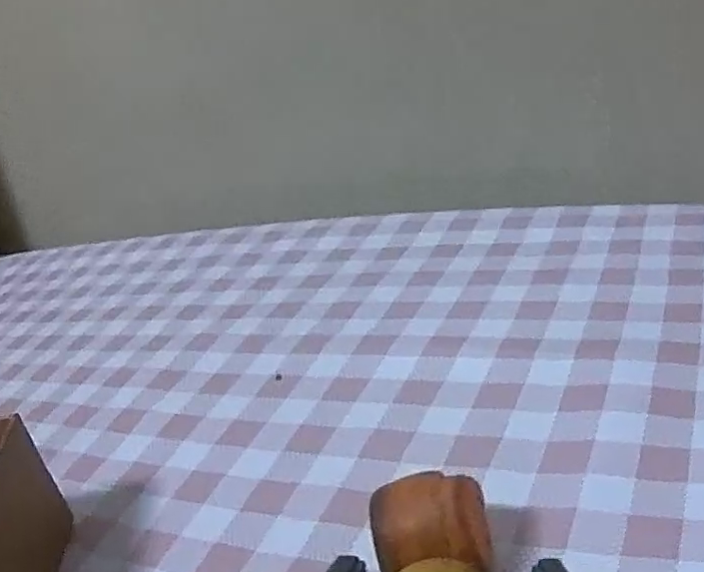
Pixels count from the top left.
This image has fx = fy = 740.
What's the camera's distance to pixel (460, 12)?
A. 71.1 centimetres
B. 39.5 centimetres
B. 39.5 centimetres
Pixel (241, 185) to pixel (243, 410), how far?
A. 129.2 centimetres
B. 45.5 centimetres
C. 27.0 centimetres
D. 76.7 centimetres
C. 27.0 centimetres
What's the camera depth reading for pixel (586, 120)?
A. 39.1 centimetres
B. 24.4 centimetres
A. 39.1 centimetres
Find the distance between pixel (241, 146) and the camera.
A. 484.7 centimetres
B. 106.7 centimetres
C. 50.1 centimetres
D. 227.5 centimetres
C. 50.1 centimetres
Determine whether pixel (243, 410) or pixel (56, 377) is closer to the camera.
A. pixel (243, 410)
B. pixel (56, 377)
A. pixel (243, 410)
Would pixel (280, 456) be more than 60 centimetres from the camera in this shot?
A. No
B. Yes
A. No
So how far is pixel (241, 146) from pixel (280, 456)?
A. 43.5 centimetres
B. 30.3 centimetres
B. 30.3 centimetres
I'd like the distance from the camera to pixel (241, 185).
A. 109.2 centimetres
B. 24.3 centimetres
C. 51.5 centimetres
C. 51.5 centimetres
